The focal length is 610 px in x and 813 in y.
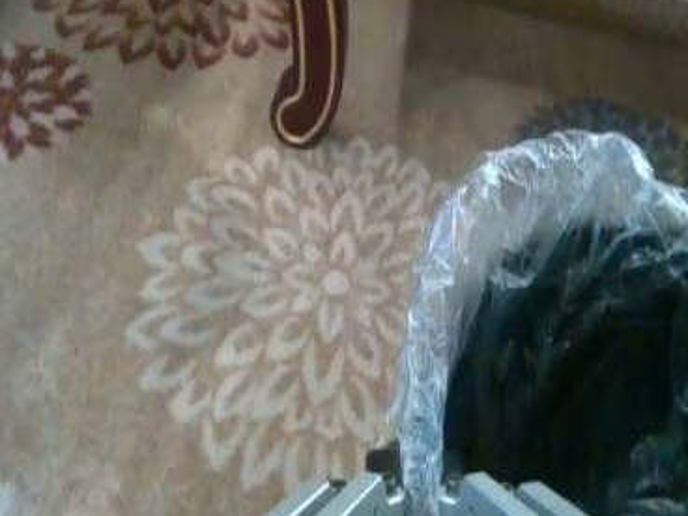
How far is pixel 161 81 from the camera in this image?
90.2cm

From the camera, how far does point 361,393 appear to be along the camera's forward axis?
0.629 m

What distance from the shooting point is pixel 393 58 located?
99.9 centimetres

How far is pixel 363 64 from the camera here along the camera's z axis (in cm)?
98.5

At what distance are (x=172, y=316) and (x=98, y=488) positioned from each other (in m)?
0.161

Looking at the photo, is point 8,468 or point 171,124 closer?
point 8,468

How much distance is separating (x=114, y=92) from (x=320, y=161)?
30.6cm

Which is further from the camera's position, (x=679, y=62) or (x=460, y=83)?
(x=679, y=62)

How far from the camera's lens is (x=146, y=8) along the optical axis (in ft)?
3.290

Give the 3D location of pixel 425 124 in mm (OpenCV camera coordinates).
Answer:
(125, -153, 909)

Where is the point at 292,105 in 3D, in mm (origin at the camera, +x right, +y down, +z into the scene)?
(-67, -154, 816)

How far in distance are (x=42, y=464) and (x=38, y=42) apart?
22.27 inches

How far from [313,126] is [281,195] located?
3.57 inches

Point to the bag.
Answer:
[563,210]

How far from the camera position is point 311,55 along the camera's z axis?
774 millimetres

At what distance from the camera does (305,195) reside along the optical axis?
0.793 m

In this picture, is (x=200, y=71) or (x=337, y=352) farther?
(x=200, y=71)

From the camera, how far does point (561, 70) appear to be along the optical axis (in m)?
1.040
